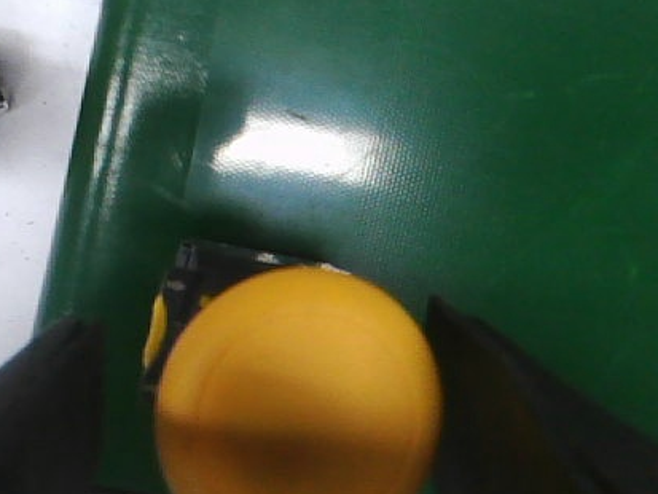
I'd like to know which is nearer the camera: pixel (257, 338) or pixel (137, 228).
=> pixel (257, 338)
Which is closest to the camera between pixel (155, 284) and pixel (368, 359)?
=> pixel (368, 359)
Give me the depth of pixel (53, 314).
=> 17.2 centimeters
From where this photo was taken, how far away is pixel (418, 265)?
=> 18.3 centimeters
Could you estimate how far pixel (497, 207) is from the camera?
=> 18.5 centimeters
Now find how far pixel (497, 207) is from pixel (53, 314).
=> 10.4 centimeters
